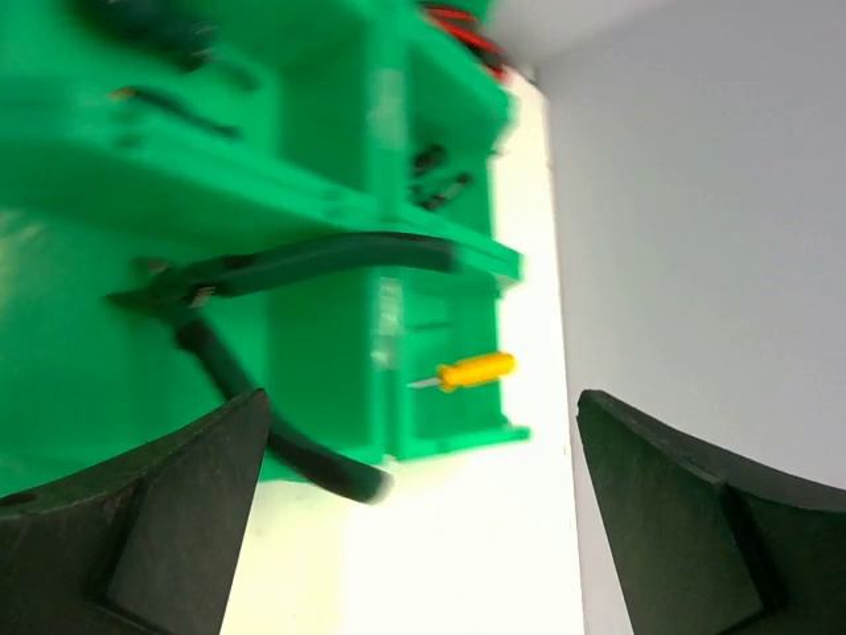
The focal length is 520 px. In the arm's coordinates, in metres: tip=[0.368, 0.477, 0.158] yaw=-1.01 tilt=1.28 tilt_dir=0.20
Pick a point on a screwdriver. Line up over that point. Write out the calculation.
Screwdriver: pixel (473, 371)
Spot straight below the gripper: (172, 429)
Offset right in the image ≈ 0.183 m
Offset up in the image ≈ 0.047 m
Image right, in the arm's axes = (cos(yaw), sin(yaw)) = (cos(-1.01), sin(-1.01)) = (0.532, -0.847)
Image up, in the arm's axes = (-sin(yaw), cos(yaw)) = (0.847, 0.532)
Move = offset right · image right + offset up · image up = 0.183 · (0.532, -0.847) + 0.047 · (0.847, 0.532) = (0.137, -0.130) m
Goal = tip + move = (0.368, 0.477) + (0.137, -0.130) = (0.505, 0.347) m
Distance to move = √(0.137² + (-0.130)²) = 0.189 m
Lined up to begin with (within 0.02 m)? 0.189 ≥ 0.02, so no
